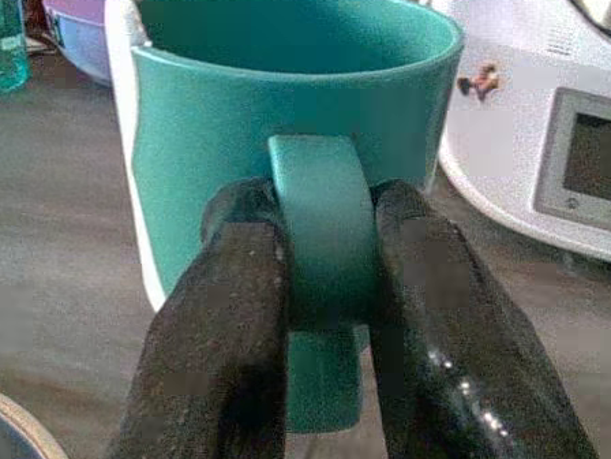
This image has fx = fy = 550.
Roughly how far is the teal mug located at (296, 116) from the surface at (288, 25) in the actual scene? 79 mm
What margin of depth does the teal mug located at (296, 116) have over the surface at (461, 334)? 31 mm
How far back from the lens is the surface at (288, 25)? 160 mm
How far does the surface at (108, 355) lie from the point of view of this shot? 206 mm
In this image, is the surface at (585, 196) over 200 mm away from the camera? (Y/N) Y
